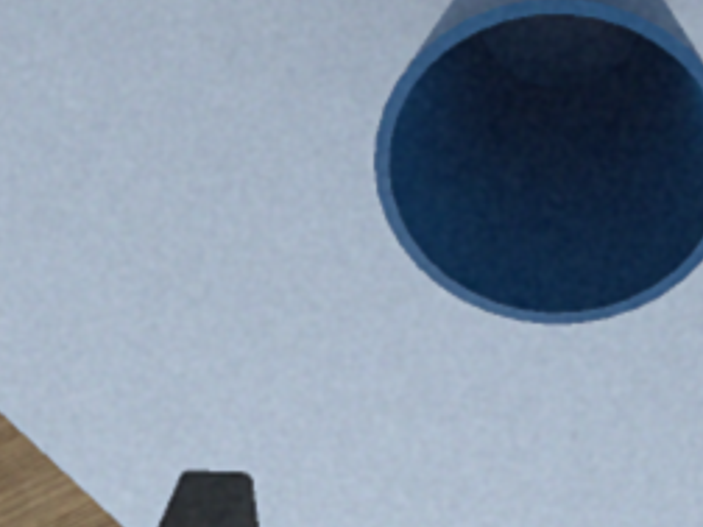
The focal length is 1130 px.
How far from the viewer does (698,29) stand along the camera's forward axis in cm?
30.7

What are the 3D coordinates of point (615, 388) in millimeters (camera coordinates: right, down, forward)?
(89, 43, 378)

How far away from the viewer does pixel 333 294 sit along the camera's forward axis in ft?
1.231

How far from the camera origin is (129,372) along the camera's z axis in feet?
1.330

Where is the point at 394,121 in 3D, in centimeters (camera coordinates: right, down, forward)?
(0.9, -2.8, 22.5)

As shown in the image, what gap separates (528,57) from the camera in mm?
316

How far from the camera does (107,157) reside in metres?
0.361

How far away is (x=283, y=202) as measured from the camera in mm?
360

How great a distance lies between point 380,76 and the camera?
13.06 inches

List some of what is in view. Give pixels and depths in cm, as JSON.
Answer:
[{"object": "cup", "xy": [556, 135], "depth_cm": 29.9}]

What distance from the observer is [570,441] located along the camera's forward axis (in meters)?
0.392
